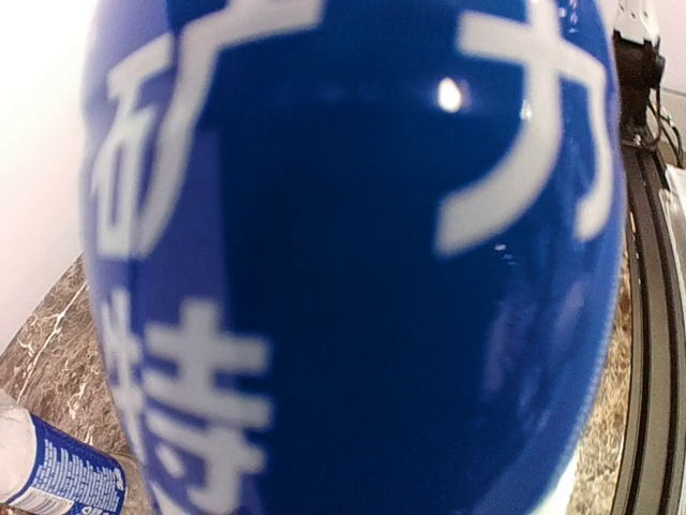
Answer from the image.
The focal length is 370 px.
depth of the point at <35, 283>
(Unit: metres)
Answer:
around 0.454 m
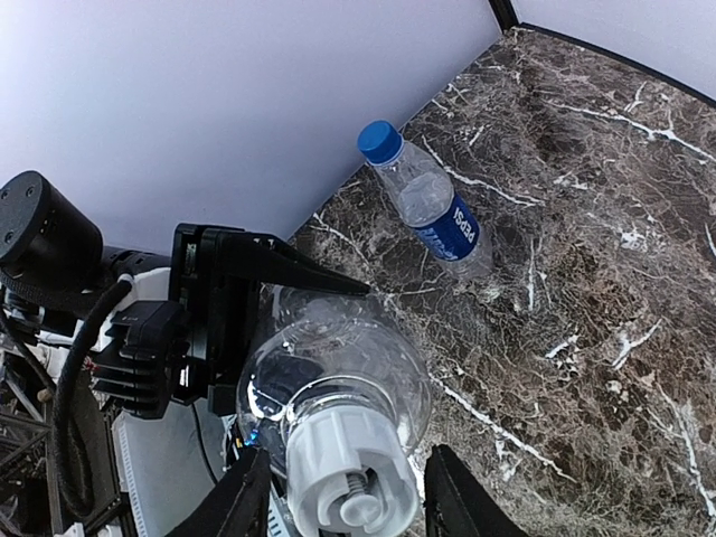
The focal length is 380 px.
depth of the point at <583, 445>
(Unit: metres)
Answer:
around 0.291 m
